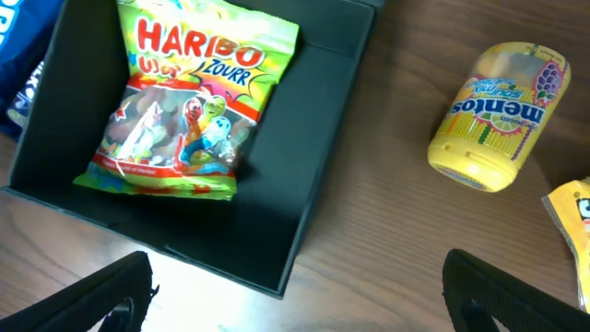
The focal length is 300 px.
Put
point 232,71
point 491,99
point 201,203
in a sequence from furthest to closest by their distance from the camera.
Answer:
point 201,203
point 232,71
point 491,99

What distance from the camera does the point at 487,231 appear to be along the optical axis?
23.8cm

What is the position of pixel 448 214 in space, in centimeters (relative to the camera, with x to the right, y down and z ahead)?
(12.7, 4.0, 24.1)

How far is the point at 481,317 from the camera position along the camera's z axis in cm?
8.1

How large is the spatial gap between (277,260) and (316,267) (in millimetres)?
36

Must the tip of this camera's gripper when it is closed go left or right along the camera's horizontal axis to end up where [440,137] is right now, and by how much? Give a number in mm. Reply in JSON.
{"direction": "right", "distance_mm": 103}

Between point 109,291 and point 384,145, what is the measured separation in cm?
21.7

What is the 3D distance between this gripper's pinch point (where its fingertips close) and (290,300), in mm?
179

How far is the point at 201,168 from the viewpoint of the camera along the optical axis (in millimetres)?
231

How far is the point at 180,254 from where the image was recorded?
0.598ft

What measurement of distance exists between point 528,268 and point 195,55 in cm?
31.2

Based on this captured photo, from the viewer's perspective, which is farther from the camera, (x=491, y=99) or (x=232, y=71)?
(x=232, y=71)

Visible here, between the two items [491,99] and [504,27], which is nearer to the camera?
[491,99]

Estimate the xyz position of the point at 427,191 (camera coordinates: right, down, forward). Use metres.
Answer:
(0.110, 0.022, 0.243)

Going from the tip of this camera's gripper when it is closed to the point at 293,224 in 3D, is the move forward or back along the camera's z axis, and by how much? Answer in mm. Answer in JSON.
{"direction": "forward", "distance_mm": 157}

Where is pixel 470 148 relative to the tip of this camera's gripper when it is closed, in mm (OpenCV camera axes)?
(113, -45, 94)

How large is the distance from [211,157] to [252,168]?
0.036m

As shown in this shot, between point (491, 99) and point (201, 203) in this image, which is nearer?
point (491, 99)

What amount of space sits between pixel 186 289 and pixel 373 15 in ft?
0.850

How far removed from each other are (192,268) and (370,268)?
154mm

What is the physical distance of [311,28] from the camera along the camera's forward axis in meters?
0.218

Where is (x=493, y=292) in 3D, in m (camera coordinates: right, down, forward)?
(0.049, 0.031, 0.072)

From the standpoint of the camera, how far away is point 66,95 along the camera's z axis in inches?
8.41

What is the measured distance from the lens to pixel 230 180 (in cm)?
23.0

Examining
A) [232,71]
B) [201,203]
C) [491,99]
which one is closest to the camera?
[491,99]

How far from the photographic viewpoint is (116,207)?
0.737 feet

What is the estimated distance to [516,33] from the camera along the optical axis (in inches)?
9.31
